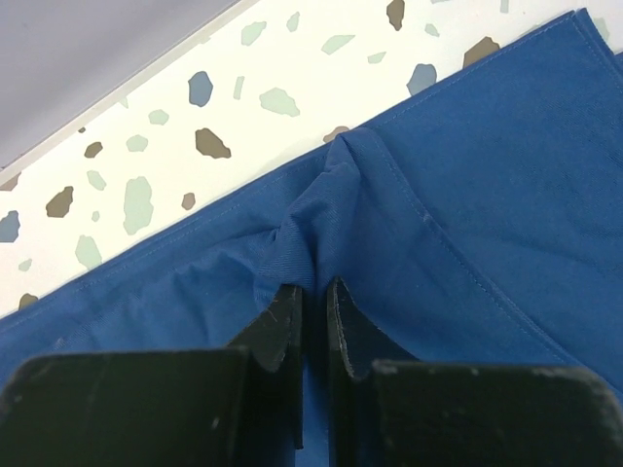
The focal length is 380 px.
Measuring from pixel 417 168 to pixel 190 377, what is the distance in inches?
5.95

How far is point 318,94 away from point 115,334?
0.482 ft

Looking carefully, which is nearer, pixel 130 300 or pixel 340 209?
pixel 340 209

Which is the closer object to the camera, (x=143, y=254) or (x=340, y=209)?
(x=340, y=209)

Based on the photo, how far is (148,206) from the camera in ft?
0.599

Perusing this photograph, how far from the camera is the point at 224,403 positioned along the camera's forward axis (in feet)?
0.108

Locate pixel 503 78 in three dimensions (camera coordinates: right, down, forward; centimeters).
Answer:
(7.9, -6.9, 16.3)

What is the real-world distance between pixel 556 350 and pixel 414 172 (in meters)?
0.097

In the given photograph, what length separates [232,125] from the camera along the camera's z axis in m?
0.176

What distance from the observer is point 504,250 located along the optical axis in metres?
0.165

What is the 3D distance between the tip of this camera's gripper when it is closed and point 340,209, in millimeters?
34

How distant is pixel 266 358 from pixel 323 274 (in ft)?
0.256

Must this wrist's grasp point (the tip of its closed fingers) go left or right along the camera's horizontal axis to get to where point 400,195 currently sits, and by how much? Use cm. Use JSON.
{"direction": "right", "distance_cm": 3.7}

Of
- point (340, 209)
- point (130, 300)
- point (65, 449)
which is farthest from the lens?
point (130, 300)

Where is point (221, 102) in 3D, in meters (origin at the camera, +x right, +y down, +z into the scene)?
(-0.045, -0.063, 0.176)

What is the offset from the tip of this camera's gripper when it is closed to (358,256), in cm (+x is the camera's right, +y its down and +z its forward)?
(1.9, -1.1, 1.8)

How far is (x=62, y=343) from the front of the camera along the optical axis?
186mm

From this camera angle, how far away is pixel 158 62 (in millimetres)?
179

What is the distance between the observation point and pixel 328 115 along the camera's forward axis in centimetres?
17.1

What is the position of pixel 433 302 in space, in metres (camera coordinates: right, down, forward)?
(0.049, 0.027, 0.165)

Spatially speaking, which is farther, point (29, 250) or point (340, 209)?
point (29, 250)

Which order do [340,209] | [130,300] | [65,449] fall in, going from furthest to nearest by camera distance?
[130,300] → [340,209] → [65,449]

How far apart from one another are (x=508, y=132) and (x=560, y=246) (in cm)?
5.4

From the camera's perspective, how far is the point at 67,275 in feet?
0.618

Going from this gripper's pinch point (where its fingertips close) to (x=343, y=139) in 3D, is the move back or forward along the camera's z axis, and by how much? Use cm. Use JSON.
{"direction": "forward", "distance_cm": 1.9}

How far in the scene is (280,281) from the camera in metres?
0.149

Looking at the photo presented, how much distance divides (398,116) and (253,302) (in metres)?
0.104
